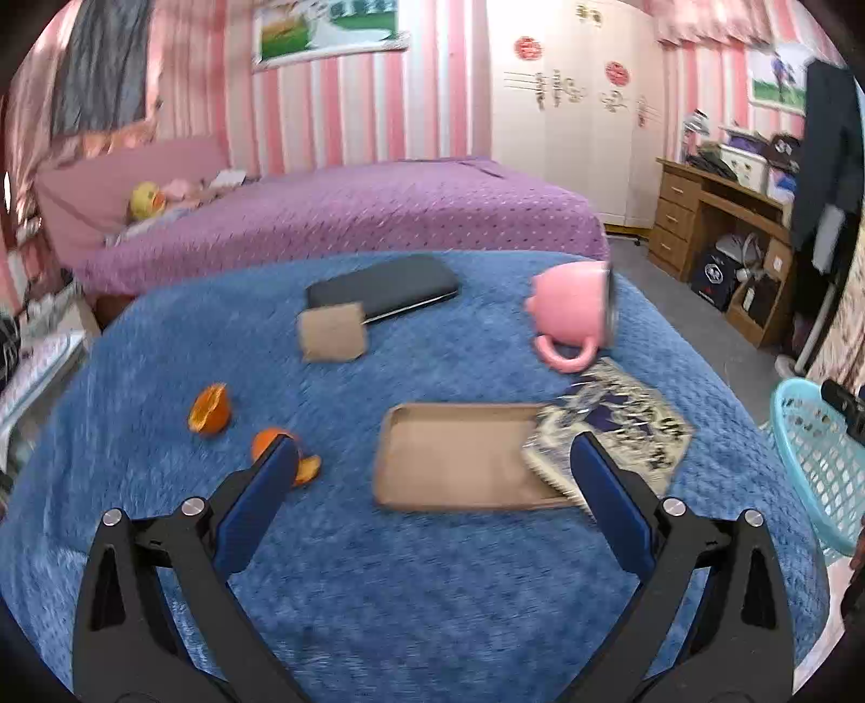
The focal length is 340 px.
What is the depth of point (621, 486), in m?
0.074
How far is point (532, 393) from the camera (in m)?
0.236
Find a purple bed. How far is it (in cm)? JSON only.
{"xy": [335, 217], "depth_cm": 88.9}
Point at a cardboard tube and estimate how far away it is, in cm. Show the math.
Location: (333, 330)
Edges: (298, 340), (365, 329)
Size in the image = √((365 − 298)² + (340 − 329)²) = 68 px
Real size ≈ 5.8 cm
Depth = focal length × real size ÷ size in the image = 340 × 5.8 ÷ 68 = 29.0 cm
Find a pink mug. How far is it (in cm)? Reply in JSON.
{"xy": [573, 314], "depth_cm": 25.3}
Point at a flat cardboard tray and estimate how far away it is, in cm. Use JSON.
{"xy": [454, 460], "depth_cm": 19.2}
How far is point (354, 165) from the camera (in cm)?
226.3
